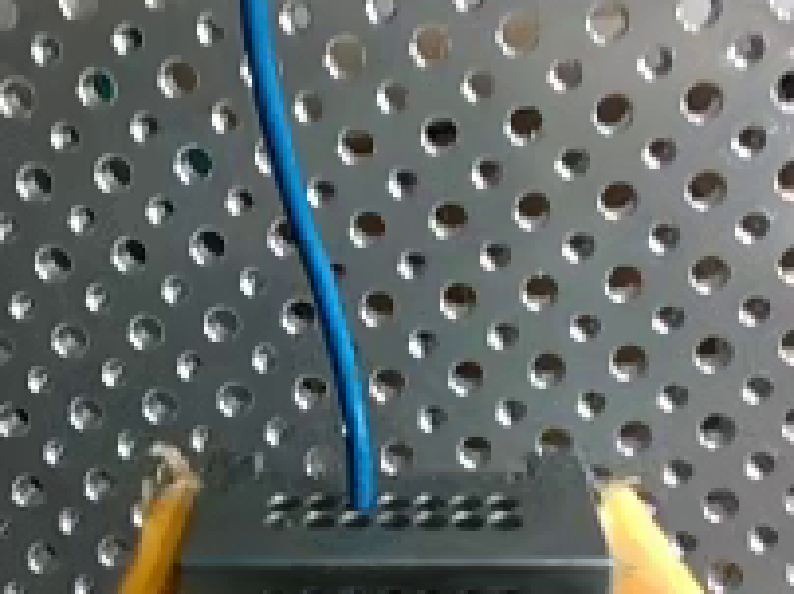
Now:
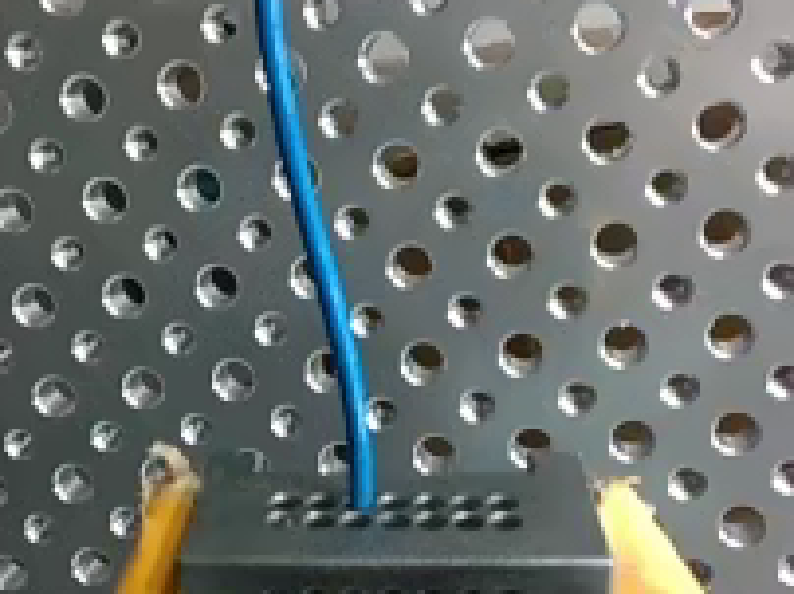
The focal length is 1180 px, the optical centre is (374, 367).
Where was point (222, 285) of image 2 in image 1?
[211, 245]
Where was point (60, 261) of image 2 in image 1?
[76, 225]
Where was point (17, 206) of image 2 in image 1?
[38, 179]
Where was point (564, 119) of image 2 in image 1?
[492, 107]
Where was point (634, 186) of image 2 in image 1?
[550, 162]
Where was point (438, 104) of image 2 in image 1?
[390, 94]
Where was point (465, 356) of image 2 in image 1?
[414, 302]
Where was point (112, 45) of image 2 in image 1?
[120, 44]
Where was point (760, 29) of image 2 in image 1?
[648, 35]
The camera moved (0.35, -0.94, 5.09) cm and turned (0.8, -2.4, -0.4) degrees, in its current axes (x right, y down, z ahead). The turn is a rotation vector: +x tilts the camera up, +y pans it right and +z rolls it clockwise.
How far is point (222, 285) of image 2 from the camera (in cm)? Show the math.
In image 1: (211, 245)
Lens distortion: small
With the camera's turn undone = (211, 245) rotated by (-0.8, 2.4, 0.4) degrees = (262, 261)
Parallax in x = 262 - 222 = 40 px
Pixels from centre = 262 - 374 = -112 px
Depth = (focal length * move right - pixels from centre * move ahead) / parallax = (1180 * 0.35 - (-112) * 5.09) / 40 = (413 - (-570.08)) / 40 = 983.08 / 40 = 24.6 cm
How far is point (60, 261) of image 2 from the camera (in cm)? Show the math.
In image 1: (76, 225)
Lens distortion: small
With the camera's turn undone = (76, 225) rotated by (-0.8, 2.4, 0.4) degrees = (129, 241)
Parallax in x = 129 - 60 = 69 px
Pixels from centre = 129 - 374 = -245 px
Depth = (focal length * move right - pixels from centre * move ahead) / parallax = (1180 * 0.35 - (-245) * 5.09) / 69 = (413 - (-1247.05)) / 69 = 1660.05 / 69 = 24.1 cm
